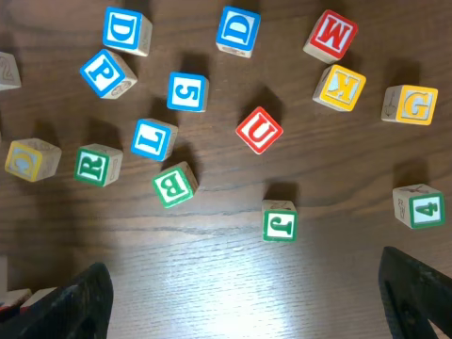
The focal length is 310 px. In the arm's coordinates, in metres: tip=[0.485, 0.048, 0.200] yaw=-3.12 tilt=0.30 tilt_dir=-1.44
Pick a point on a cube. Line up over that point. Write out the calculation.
Cube: pixel (419, 203)
Spot straight below the gripper: (242, 176)
Error right in the picture ≈ 0.156 m
Error up in the picture ≈ -0.017 m
Picture right, in the arm's axes = (cos(yaw), sin(yaw)) = (cos(-3.12), sin(-3.12)) = (-1.000, -0.022)
Picture up, in the arm's axes = (-sin(yaw), cos(yaw)) = (0.022, -1.000)
Move = error right * picture right + error up * picture up = 0.156 * (-1.000, -0.022) + (-0.017) * (0.022, -1.000) = (-0.156, 0.014) m
Goal = tip + move = (0.485, 0.048) + (-0.156, 0.014) = (0.329, 0.062) m
Distance to move = sqrt((-0.156)^2 + 0.014^2) = 0.157 m
Lined up to begin with (within 0.02 m)? 0.157 >= 0.02, so no
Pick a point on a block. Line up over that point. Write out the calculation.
Block: pixel (34, 155)
Spot straight below the gripper: (242, 176)
Error right in the picture ≈ -0.187 m
Error up in the picture ≈ 0.021 m
Picture right, in the arm's axes = (cos(yaw), sin(yaw)) = (cos(-3.12), sin(-3.12)) = (-1.000, -0.022)
Picture up, in the arm's axes = (-sin(yaw), cos(yaw)) = (0.022, -1.000)
Move = error right * picture right + error up * picture up = -0.187 * (-1.000, -0.022) + 0.021 * (0.022, -1.000) = (0.187, -0.017) m
Goal = tip + move = (0.485, 0.048) + (0.187, -0.017) = (0.672, 0.031) m
Distance to move = sqrt(0.187^2 + (-0.017)^2) = 0.188 m
Lined up to begin with (within 0.02 m)? 0.188 >= 0.02, so no
